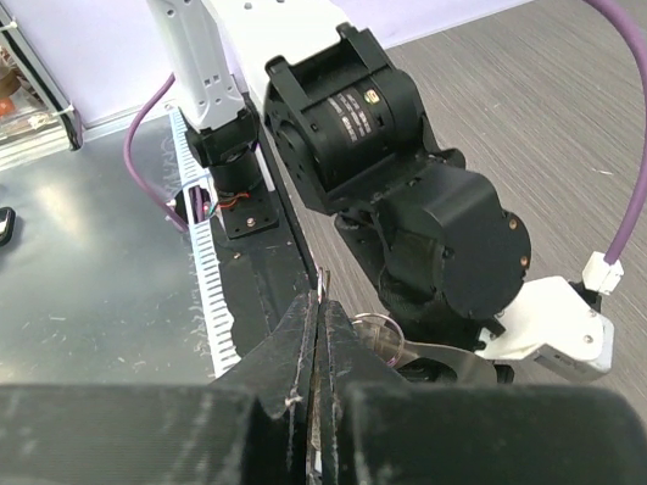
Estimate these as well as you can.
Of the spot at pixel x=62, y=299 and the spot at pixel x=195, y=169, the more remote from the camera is the spot at pixel x=195, y=169.
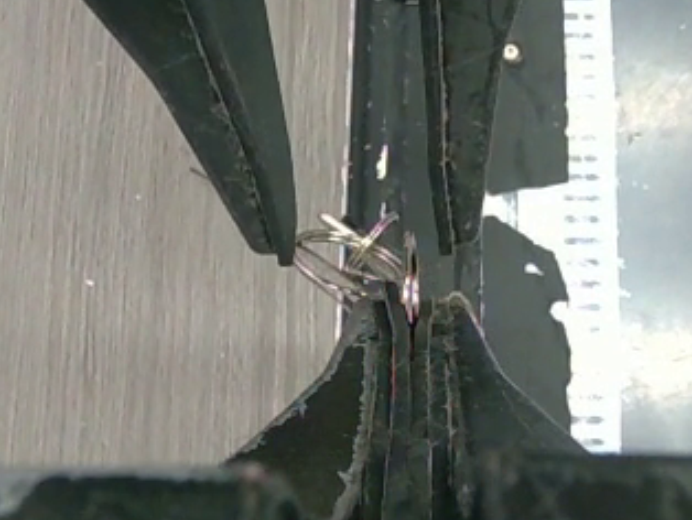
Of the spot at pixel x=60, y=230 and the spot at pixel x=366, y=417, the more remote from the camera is the spot at pixel x=60, y=230.
